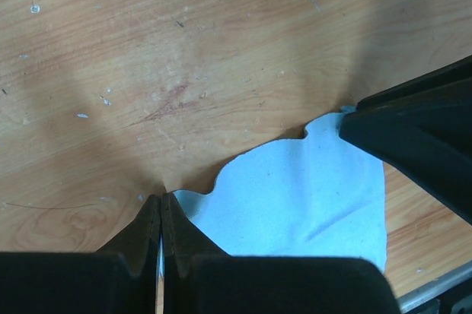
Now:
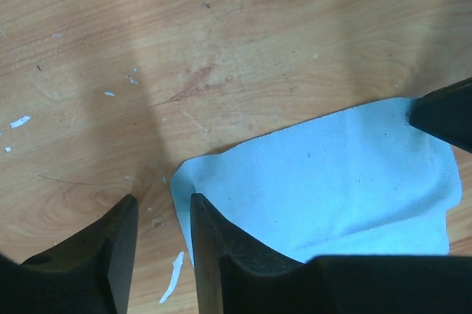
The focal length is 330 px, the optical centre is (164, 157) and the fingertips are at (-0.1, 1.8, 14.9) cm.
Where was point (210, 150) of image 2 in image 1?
[186, 168]
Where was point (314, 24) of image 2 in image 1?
[280, 42]
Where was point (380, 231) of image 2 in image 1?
[329, 232]
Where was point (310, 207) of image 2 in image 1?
[273, 219]
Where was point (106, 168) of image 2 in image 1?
[81, 190]
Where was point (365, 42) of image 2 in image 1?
[324, 59]
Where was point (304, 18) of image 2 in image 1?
[272, 36]
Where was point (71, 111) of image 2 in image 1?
[42, 135]
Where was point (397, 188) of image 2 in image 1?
[339, 192]
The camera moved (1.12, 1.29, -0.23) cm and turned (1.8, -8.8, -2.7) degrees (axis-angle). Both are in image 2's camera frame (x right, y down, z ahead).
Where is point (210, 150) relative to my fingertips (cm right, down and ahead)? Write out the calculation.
Match in image 1: (186, 168)
Lens distortion: small
Corrected for the turn = (186, 168) rotated by (-1.8, 8.8, 2.7) degrees = (237, 181)
Parallax in y = 181 - 150 = 31 px
Pixels from centre = 181 - 157 = 24 px
Depth = (focal length * move down - pixels from centre * move ahead) / parallax = (330 * 1.29 - 24 * (-0.23)) / 31 = (425.7 - (-5.52)) / 31 = 431.22 / 31 = 13.9 cm
Right of the camera = (x - centre x) * depth / focal length = (210 - 164) * 13.9 / 330 = 1.9 cm
Down from the camera = (y - centre y) * depth / focal length = (150 - 157) * 13.9 / 330 = -0.3 cm
Offset = (right, down, depth) - fingertips = (1.9, -0.3, 13.9) - (-0.1, 1.8, 14.9) = (2.0, -2.1, -1.0) cm
Would closing now pinch that exact spot? no
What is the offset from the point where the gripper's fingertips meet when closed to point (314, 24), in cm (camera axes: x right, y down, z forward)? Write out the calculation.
Match in image 1: (280, 42)
Lens distortion: small
Corrected for the turn = (280, 42) rotated by (-1.8, 8.8, 2.7) degrees = (345, 53)
Parallax in x = 345 - 314 = 31 px
Pixels from centre = 345 - 164 = 181 px
Depth = (focal length * move right - pixels from centre * move ahead) / parallax = (330 * 1.12 - 181 * (-0.23)) / 31 = (369.6 - (-41.63)) / 31 = 411.23 / 31 = 13.3 cm
Right of the camera = (x - centre x) * depth / focal length = (314 - 164) * 13.3 / 330 = 6.0 cm
Down from the camera = (y - centre y) * depth / focal length = (24 - 157) * 13.3 / 330 = -5.4 cm
Offset = (right, down, depth) - fingertips = (6.0, -5.4, 13.3) - (-0.1, 1.8, 14.9) = (6.1, -7.2, -1.6) cm
Would closing now pinch that exact spot? no
